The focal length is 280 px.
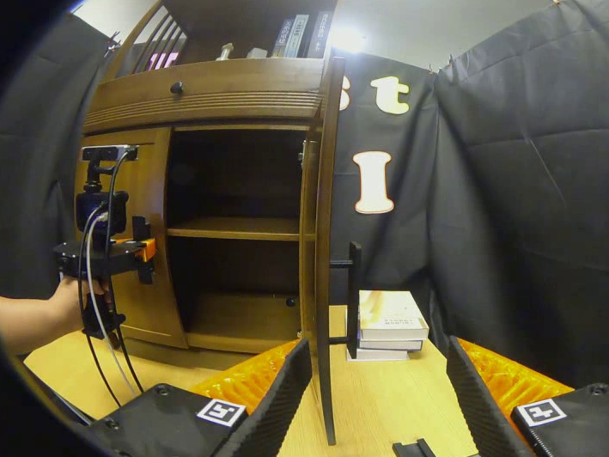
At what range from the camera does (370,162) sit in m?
1.227

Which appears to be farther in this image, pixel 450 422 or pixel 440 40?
pixel 440 40

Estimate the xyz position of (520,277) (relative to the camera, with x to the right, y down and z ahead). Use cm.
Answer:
(62.3, 17.4, 61.8)

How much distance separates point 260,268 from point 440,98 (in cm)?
121.4

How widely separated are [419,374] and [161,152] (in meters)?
0.793

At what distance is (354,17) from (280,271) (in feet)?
5.457

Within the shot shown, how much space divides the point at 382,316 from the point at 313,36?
2.898 ft

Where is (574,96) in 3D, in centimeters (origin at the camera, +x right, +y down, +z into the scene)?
(63.5, -39.5, 36.0)

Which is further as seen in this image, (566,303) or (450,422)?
(566,303)

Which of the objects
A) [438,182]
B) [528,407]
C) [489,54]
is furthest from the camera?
[438,182]

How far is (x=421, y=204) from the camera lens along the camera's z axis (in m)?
1.189

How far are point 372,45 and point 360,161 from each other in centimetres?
86.8

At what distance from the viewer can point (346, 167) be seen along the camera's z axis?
48.43 inches

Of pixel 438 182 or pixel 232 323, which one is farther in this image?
pixel 438 182

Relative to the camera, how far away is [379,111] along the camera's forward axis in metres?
1.242

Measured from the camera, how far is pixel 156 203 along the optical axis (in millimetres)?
492

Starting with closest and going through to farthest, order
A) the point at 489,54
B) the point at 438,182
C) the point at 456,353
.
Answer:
1. the point at 456,353
2. the point at 489,54
3. the point at 438,182

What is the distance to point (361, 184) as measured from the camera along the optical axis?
4.039 ft

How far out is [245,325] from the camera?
66.0 centimetres

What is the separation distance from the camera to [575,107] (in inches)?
14.47

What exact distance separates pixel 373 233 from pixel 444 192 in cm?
38.9

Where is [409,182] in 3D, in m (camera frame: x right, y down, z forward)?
(0.486, -0.249, 1.216)

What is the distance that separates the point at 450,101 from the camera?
3.357ft
